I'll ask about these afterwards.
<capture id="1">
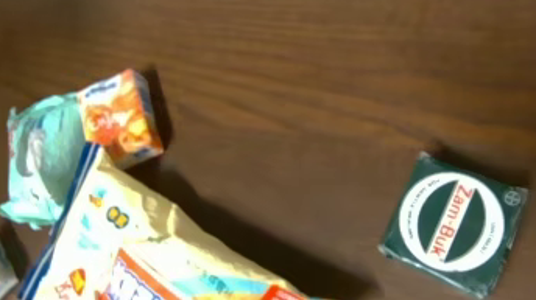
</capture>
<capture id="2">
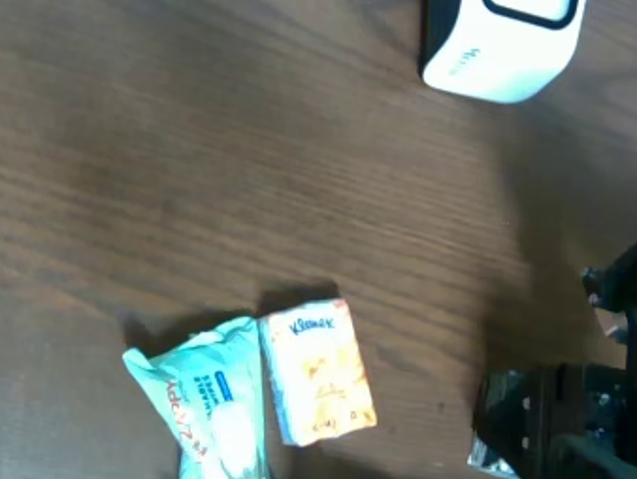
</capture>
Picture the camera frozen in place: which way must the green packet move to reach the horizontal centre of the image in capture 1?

Left

